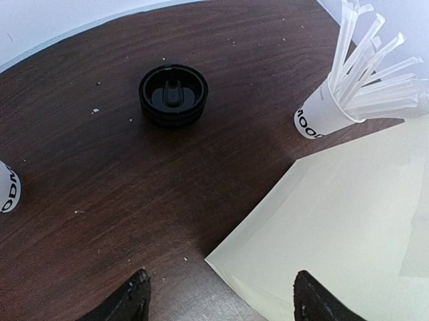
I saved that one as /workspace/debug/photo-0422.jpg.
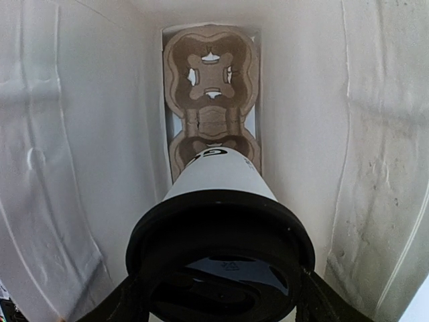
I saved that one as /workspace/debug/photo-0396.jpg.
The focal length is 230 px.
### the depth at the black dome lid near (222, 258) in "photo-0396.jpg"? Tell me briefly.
Somewhere near 2.7 in.

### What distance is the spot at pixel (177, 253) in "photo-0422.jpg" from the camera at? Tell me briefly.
The camera is 10.5 in from the spot at pixel (177, 253) in "photo-0422.jpg".

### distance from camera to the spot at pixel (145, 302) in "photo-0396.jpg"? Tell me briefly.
Estimated at 2.9 in.

